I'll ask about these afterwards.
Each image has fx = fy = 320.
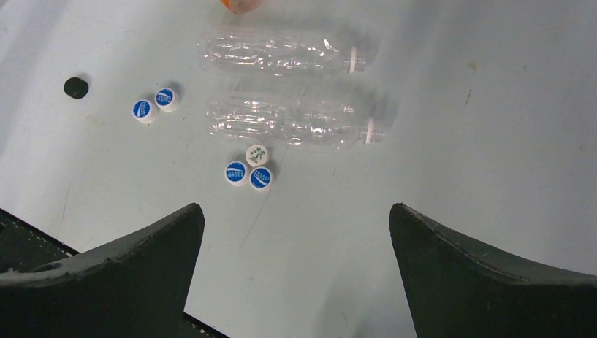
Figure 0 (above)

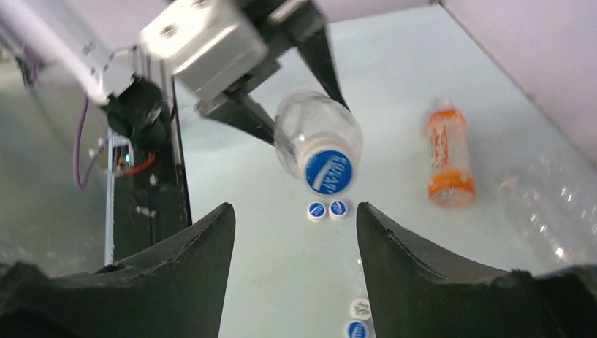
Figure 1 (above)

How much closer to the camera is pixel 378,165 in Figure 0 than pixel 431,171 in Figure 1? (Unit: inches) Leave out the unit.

4.9

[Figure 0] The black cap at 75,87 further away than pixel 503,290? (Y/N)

Y

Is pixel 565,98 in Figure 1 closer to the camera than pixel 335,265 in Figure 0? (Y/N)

N

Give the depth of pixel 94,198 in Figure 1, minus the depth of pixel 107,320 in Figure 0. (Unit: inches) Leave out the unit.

17.9

